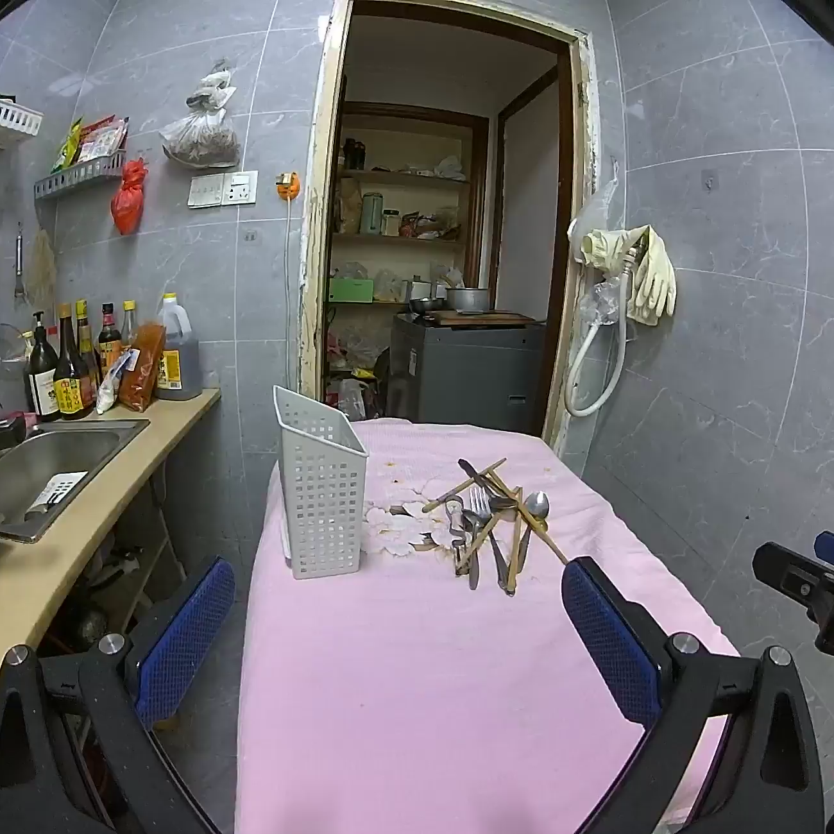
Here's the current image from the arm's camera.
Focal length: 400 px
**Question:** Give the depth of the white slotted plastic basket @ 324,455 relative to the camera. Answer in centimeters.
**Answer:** 32.4 centimeters

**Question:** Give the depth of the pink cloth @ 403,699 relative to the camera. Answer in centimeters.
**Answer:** 25.9 centimeters

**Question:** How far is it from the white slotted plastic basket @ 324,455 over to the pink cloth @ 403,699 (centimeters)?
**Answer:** 20.8 centimeters

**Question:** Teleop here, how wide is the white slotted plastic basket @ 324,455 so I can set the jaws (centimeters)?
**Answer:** 7.3 centimeters

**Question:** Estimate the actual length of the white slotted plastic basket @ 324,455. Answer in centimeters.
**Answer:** 18.2 centimeters

